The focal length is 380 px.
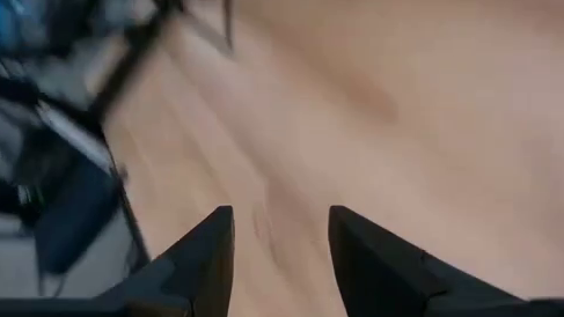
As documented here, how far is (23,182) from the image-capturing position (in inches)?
27.97

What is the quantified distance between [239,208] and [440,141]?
21.5 centimetres

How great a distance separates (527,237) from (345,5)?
0.927ft

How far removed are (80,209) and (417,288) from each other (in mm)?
1345

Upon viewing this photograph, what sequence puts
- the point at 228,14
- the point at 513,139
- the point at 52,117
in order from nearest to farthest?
the point at 513,139 < the point at 228,14 < the point at 52,117

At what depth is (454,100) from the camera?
0.312 metres

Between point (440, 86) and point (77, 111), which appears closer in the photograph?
point (440, 86)

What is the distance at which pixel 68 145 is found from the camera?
701mm

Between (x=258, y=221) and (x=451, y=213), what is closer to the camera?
(x=451, y=213)

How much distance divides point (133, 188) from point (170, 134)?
10.3 centimetres

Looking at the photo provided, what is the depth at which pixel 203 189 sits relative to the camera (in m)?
0.459

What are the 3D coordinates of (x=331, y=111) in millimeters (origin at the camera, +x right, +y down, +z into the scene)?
(49, -47, 380)

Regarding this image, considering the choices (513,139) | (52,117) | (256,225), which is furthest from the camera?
(52,117)

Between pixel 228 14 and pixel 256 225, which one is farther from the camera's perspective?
pixel 228 14

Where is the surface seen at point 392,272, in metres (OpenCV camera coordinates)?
(0.020, 0.021, 0.072)

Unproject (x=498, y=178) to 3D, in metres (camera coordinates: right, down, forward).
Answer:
(0.152, 0.014, 0.278)

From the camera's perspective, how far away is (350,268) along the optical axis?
0.305 ft

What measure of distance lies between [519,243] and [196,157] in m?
0.356

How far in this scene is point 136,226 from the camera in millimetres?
522

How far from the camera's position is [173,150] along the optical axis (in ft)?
1.714

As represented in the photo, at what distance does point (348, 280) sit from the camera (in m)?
0.094

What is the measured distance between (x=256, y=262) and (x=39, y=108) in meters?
0.493

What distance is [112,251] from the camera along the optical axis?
1950mm
